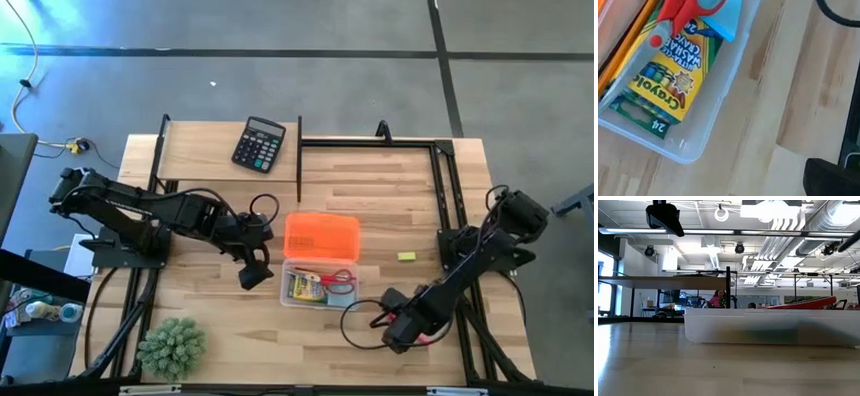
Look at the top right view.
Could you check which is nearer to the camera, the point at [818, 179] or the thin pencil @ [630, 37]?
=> point at [818, 179]
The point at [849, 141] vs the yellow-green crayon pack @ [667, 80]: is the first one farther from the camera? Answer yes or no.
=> yes
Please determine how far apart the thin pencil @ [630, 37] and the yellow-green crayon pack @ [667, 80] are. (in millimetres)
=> 54
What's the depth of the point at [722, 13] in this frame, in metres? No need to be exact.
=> 0.33
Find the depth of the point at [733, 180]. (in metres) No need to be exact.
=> 0.34
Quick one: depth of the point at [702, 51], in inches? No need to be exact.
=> 12
